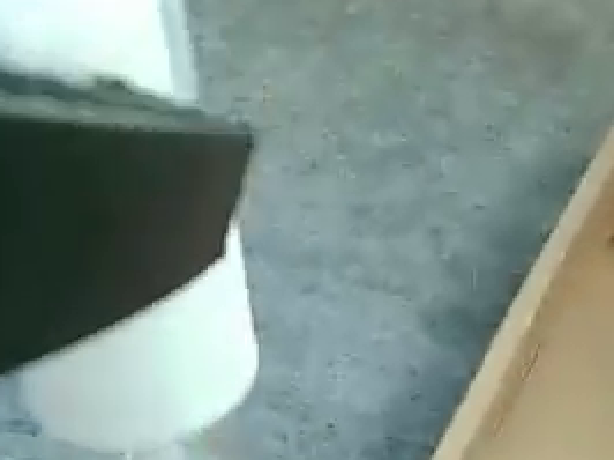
Prompt: closest to cam between the surface at (603,225) and the surface at (231,387)?
Response: the surface at (231,387)

Prompt: How far away does the surface at (442,130) sit from the point where this was shot?
Response: 14.4 inches

Prompt: distance camera the surface at (222,68)
Response: 15.2 inches

Prompt: What's the z-distance of the surface at (363,68) from the camera?
Response: 15.4 inches

Prompt: Estimate the true distance between the surface at (444,405) and the surface at (492,38).
Response: 6.8 inches

